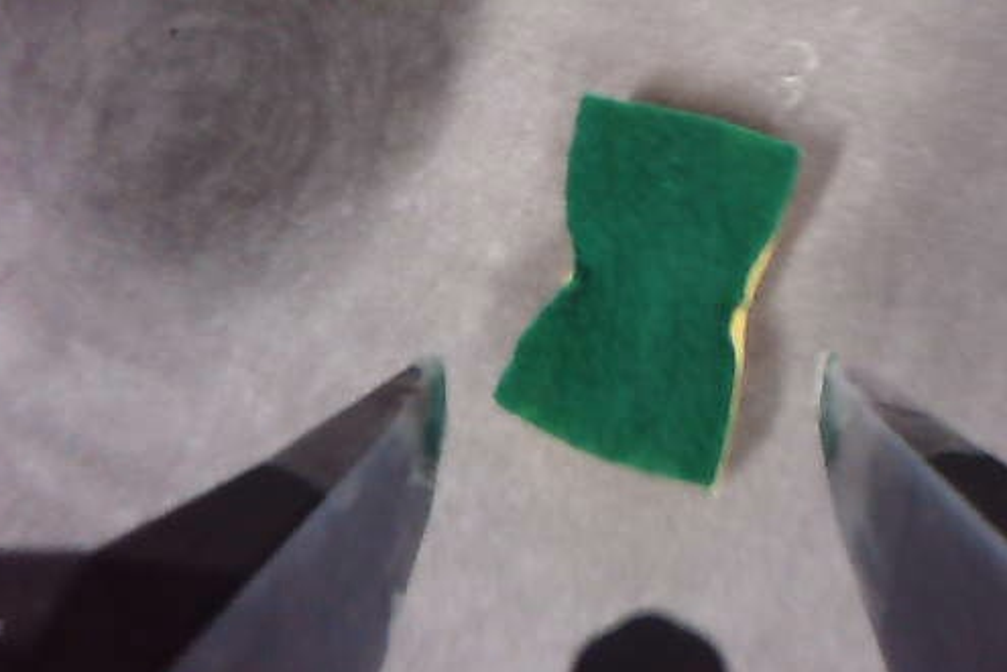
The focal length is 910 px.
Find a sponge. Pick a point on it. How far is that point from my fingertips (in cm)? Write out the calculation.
Where the fingertips would meet: at (633, 380), depth ≈ 13.4 cm
Sponge: at (658, 290), depth ≈ 26.5 cm
Forward = object depth - fingertip depth = 26.5 - 13.4 = 13.1 cm
Right of the fingertips ≈ 0.7 cm
Down from the fingertips ≈ -0.1 cm
Distance = √(forward² + right² + down²) = √(13.1² + 0.7² + (-0.1)²) = 13.1 cm
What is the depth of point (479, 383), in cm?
29.7
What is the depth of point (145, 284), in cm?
32.8
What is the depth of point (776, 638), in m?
0.070
